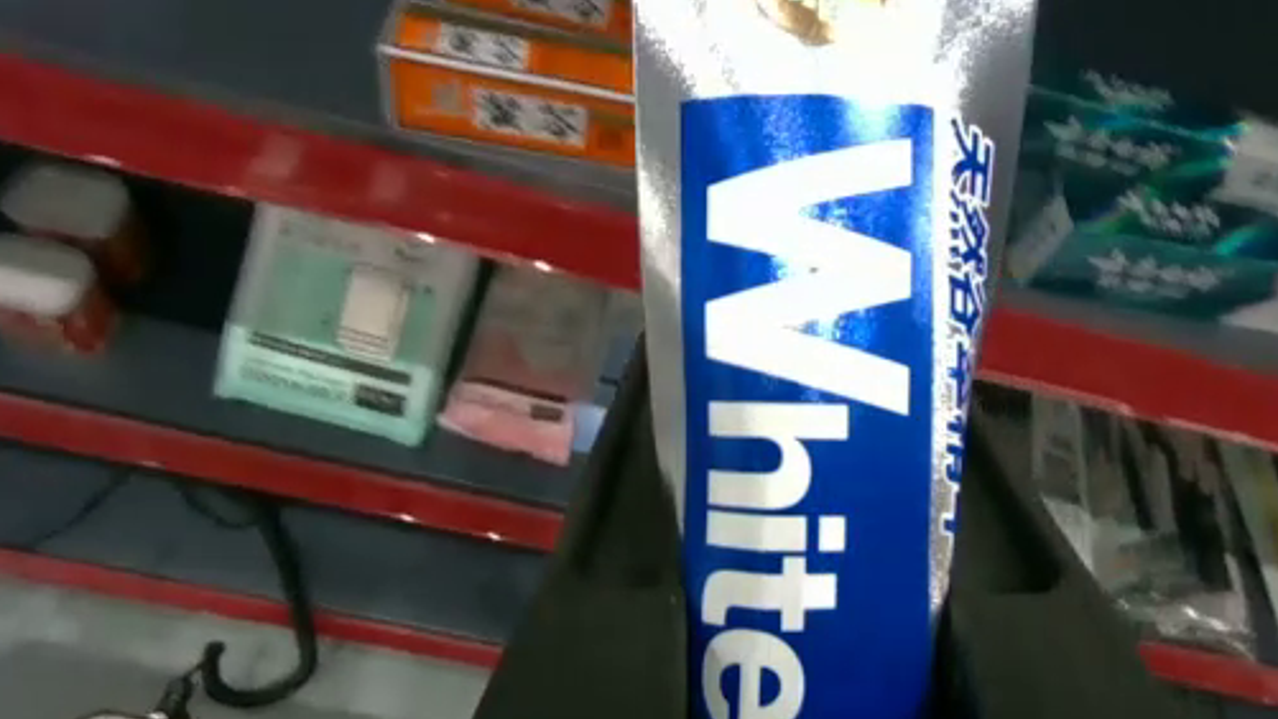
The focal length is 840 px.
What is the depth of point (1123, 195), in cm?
39.1
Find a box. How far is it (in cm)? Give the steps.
Location: (493, 80)
Edge pixels: (498, 144), (521, 27)
Size in pixels = √((521 − 498)² + (144 − 27)²) = 119 px
Actual size ≈ 5.1 cm
Depth = focal length × actual size ÷ size in pixels = 840 × 5.1 ÷ 119 = 36.0 cm
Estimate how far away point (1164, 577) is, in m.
0.76
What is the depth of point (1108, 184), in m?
0.39
